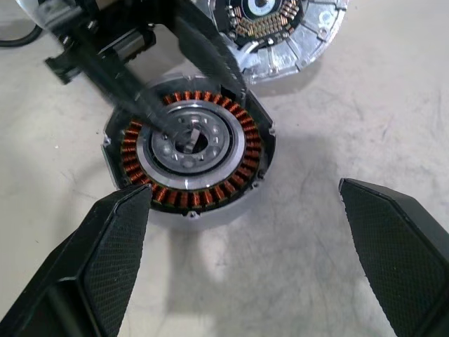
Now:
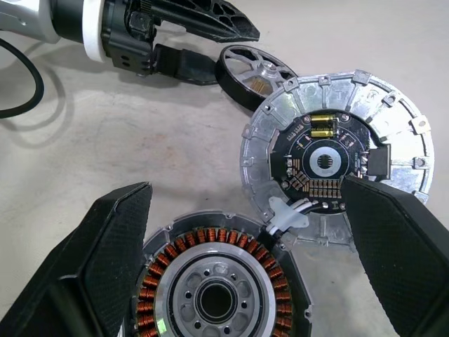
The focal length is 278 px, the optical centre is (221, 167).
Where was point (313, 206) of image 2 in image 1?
[260, 45]
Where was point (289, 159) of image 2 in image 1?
[230, 10]
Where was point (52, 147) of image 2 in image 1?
[16, 73]
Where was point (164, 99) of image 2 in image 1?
hidden
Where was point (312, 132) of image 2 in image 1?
out of view
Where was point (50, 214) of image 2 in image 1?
[28, 123]
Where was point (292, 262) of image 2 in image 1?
[252, 100]
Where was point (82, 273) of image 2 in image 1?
on the gripper
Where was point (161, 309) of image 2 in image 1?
[143, 155]
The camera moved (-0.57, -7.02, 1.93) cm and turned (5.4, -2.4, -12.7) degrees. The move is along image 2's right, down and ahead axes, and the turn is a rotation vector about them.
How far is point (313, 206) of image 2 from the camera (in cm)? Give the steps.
Same point in image 1: (260, 45)
Lens distortion: small
Corrected for the turn = (260, 45) rotated by (-5.4, 2.4, 12.7) degrees = (293, 86)
Parallax in y = 86 - 206 = -120 px
Pixels from centre = 86 - 167 = -81 px
Depth = (focal length × move down - pixels from centre × move ahead) / parallax = (278 × (-7.02) - (-81) × 1.93) / (-120) = (-1951.56 - (-156.33)) / (-120) = -1795.23 / (-120) = 15.0 cm
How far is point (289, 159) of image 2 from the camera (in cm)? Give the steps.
Same point in image 1: (230, 10)
Lens distortion: small
Corrected for the turn = (230, 10) rotated by (-5.4, 2.4, 12.7) degrees = (271, 49)
Parallax in y = 49 - 159 = -110 px
Pixels from centre = 49 - 167 = -118 px
Depth = (focal length × move down - pixels from centre × move ahead) / parallax = (278 × (-7.02) - (-118) × 1.93) / (-110) = (-1951.56 - (-227.74)) / (-110) = -1723.82 / (-110) = 15.7 cm
